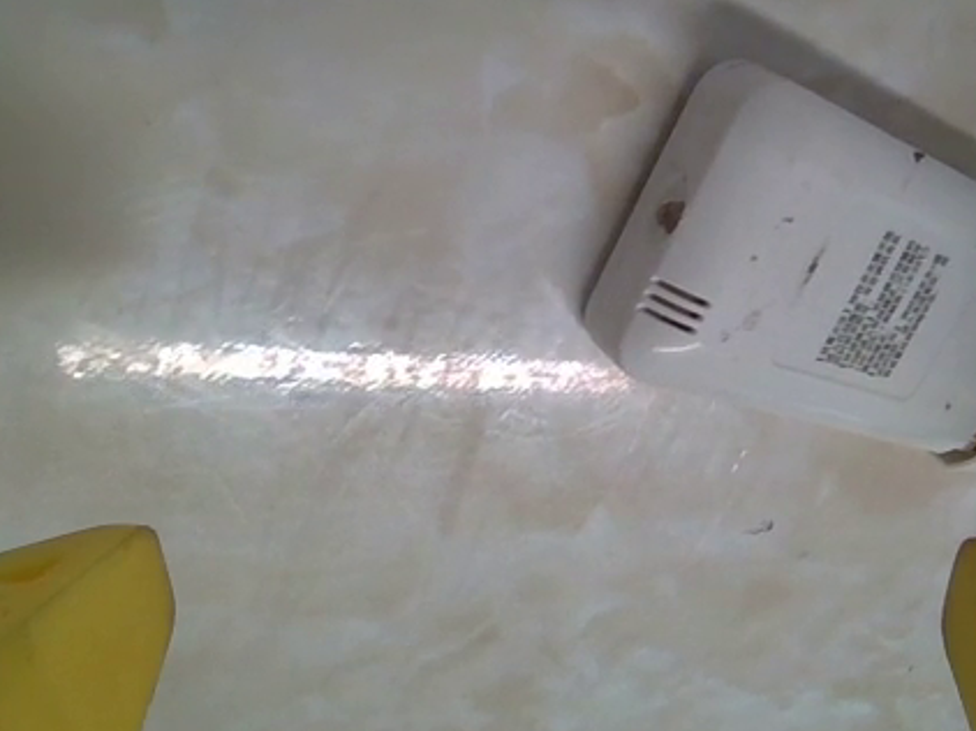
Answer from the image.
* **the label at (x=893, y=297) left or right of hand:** Right
